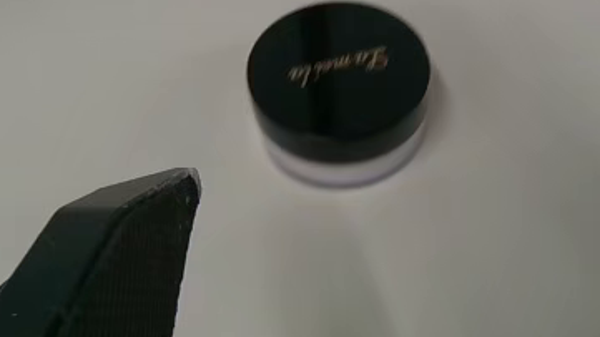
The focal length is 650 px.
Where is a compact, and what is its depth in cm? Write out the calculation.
Location: (339, 70)
Edges: (321, 3), (366, 184)
Apparent span = √((366 − 321)² + (184 − 3)²) = 187 px
Physical span ≈ 5.7 cm
Depth = focal length × physical span / apparent span = 650 × 5.7 / 187 = 19.8 cm
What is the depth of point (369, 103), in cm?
18.1
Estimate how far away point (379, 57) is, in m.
0.189
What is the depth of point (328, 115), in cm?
17.8
